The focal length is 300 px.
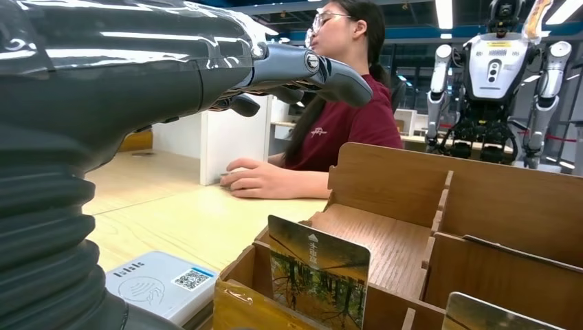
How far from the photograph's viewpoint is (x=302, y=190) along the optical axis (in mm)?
559

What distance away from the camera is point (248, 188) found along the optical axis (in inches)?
21.38

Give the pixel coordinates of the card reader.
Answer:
(160, 284)
